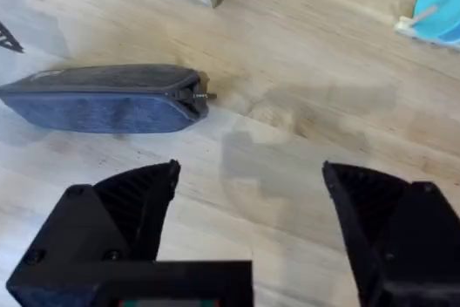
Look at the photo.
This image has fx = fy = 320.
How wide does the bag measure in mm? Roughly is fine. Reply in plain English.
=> It's about 87 mm across.
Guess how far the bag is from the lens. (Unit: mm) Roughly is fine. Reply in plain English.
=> Roughly 349 mm.
